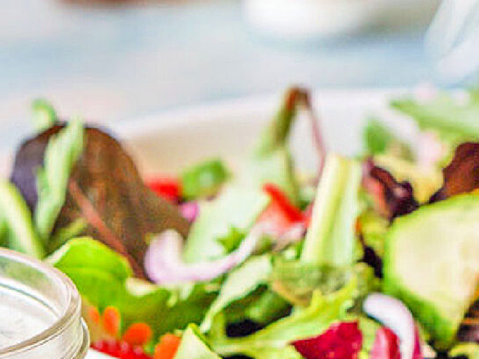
Can you measure the red onion slice near <197, 271> to the lettuce leaf near <128, 289> (cm)?

2.1 cm

How far does the lettuce leaf near <128, 289> lie from the point of view of this shot (cm)?

47.6 cm

What's the z-distance of the red onion slice near <197, 271> from the camera (cm)?

48.8 cm

Distance between point <286, 286> and point <101, 312> please
(Unit: cm)

4.2 cm

Depth estimate for point <106, 178>, please. (Unit: cm)

51.3 cm

what depth is point <330, 185> at
(Unit: cm)

48.7 cm

Tell me the distance between the camera and point <286, 286>. (Unit: cm)

46.8 cm

Along the viewing direction, how far away is point <101, 312> (cm)?

47.6 cm

